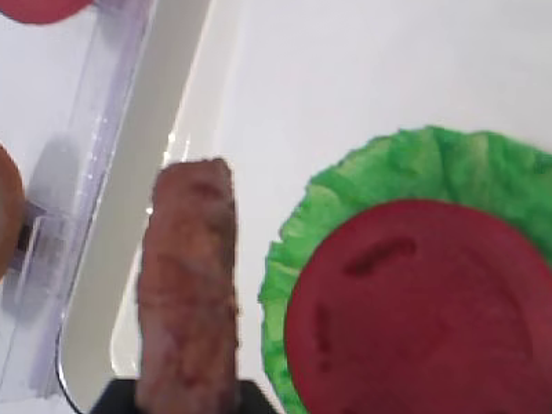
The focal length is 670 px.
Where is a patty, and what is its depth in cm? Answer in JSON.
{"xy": [186, 271], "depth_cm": 10.4}
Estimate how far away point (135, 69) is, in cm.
26.5
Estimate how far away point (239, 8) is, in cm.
26.4
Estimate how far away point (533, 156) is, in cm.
18.8
